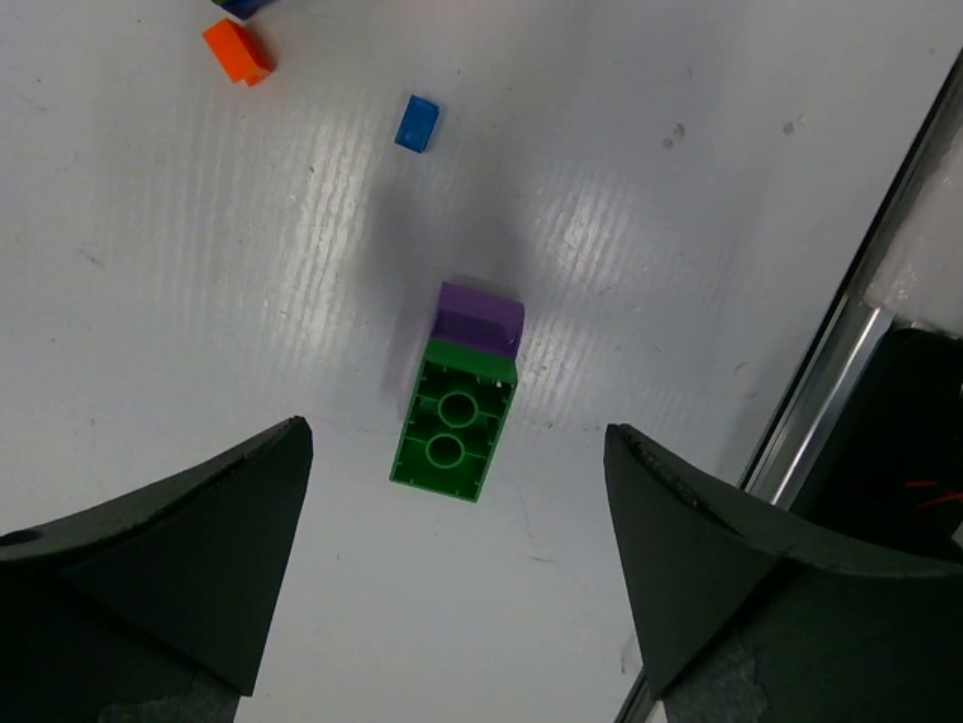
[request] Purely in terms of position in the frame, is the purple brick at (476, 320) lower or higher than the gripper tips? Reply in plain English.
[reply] The purple brick at (476, 320) is higher in the frame.
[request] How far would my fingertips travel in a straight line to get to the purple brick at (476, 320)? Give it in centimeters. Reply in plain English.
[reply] The gap from the gripper tips to the purple brick at (476, 320) is around 6.7 cm.
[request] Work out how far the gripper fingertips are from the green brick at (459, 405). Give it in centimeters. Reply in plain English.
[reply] Measured at the fingertips, my distance to the green brick at (459, 405) is 4.9 cm.
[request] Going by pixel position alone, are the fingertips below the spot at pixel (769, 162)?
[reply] Yes.
